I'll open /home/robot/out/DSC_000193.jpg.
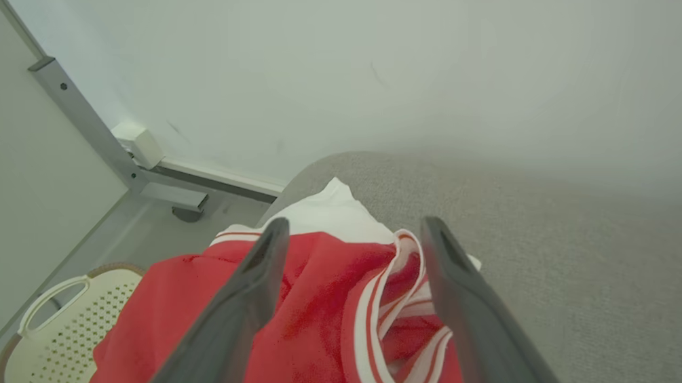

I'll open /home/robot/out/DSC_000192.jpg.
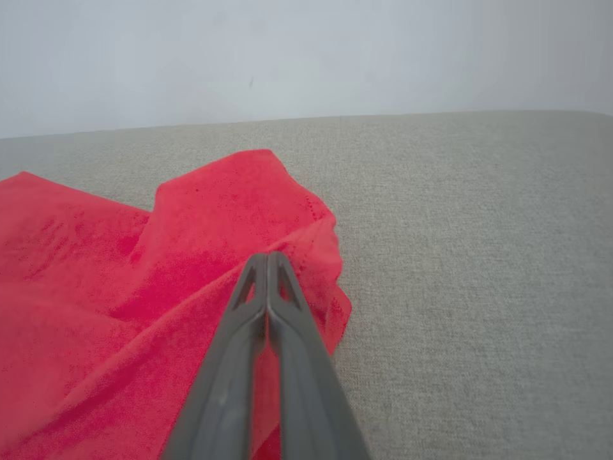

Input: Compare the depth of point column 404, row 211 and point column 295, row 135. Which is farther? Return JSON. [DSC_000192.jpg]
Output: {"answer": "point column 295, row 135"}
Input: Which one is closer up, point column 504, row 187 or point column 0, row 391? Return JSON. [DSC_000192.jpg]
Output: {"answer": "point column 0, row 391"}
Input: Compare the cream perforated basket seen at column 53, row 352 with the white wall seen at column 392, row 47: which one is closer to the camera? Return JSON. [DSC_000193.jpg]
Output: {"answer": "white wall"}
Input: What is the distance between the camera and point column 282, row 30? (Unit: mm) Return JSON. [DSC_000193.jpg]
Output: {"answer_mm": 453}
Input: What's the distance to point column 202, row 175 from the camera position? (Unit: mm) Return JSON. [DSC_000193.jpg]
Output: {"answer_mm": 759}
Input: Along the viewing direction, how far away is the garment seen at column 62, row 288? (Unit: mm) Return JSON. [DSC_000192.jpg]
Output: {"answer_mm": 164}
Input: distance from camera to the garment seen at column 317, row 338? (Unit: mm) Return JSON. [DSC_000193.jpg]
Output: {"answer_mm": 152}
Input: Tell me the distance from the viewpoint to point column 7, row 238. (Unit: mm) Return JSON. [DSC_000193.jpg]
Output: {"answer_mm": 521}
